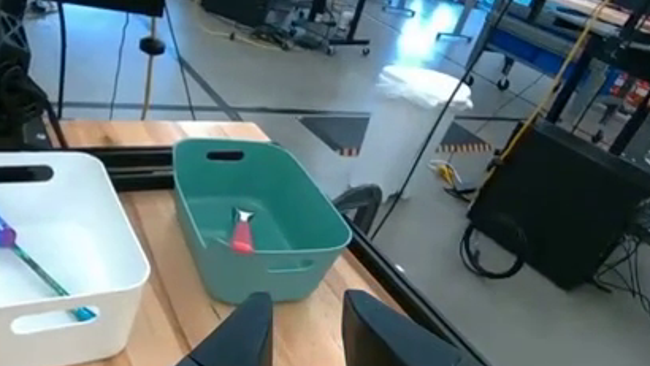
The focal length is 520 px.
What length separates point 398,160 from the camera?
249.4 centimetres

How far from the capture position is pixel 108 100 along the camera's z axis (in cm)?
264.1

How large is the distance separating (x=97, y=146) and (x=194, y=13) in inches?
176.74

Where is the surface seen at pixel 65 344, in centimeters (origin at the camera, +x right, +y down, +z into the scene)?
(-18.6, 11.6, 34.3)

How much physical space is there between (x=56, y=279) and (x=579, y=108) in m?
3.714

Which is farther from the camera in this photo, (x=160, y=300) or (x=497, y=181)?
(x=497, y=181)

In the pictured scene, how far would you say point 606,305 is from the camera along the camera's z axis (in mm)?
2414

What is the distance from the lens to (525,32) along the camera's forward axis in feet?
13.214

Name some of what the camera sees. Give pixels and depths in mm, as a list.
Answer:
- iridescent fork (0, 235): 420 mm

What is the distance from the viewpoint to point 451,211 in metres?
2.761

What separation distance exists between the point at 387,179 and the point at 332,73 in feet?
6.506

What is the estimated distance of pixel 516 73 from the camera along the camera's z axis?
17.008 ft

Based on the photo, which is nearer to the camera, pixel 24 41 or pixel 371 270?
pixel 24 41

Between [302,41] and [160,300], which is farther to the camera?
[302,41]

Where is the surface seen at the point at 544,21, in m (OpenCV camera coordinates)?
(1.576, -1.165, 4.020)

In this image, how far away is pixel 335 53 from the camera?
4.882 meters

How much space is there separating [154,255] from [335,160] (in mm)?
2422

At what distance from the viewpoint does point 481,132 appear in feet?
12.931
